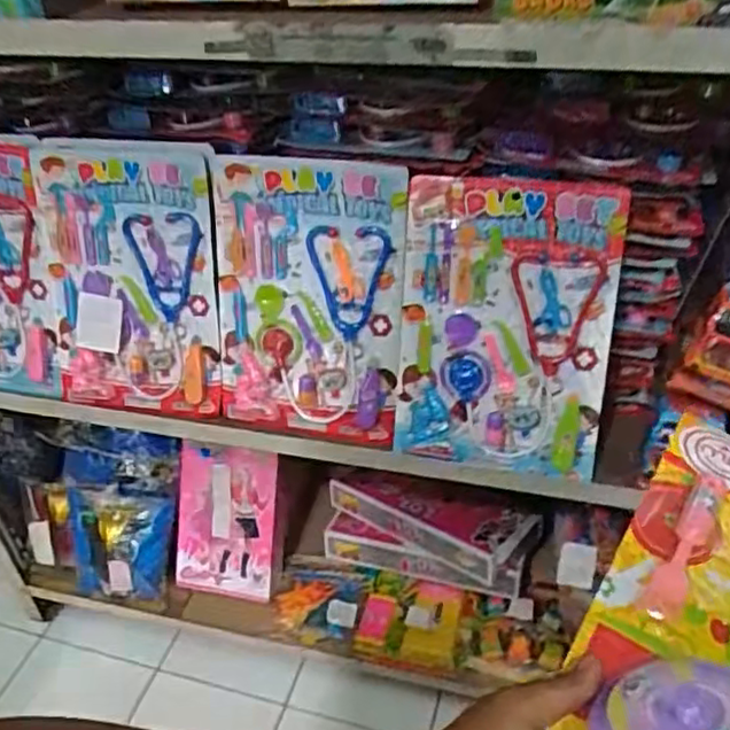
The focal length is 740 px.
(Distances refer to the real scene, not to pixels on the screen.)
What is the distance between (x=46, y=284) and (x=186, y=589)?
28.41 inches

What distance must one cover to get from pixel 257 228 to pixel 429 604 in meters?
0.849

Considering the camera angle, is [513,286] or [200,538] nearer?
[513,286]

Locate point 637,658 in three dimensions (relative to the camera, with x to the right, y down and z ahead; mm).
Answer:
(154, 166, 416)

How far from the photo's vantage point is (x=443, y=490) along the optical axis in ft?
4.898

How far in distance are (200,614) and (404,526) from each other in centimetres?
48.0

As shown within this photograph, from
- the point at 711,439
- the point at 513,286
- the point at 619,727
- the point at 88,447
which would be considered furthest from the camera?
the point at 88,447

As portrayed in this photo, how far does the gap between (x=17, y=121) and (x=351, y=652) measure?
1219mm

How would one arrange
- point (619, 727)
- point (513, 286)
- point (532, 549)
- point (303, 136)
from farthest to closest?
point (532, 549) > point (303, 136) > point (513, 286) > point (619, 727)

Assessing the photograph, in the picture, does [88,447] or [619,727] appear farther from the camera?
[88,447]

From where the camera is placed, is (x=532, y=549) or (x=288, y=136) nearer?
(x=288, y=136)

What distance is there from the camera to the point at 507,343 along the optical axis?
39.49 inches

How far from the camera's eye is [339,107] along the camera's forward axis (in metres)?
0.998

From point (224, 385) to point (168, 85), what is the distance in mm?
479

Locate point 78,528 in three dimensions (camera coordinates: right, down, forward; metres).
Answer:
(-0.633, 0.362, 1.623)

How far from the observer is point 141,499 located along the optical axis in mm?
1614

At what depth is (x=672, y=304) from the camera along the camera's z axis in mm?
1030

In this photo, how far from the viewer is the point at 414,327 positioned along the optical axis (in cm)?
102.8

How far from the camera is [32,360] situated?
1280 millimetres

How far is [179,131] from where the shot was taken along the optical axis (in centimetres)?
110.8

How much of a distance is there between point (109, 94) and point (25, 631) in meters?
1.262

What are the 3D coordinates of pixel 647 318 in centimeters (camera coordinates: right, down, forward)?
(40.1, -6.6, 104.4)

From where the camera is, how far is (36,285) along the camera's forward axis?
1.248 meters
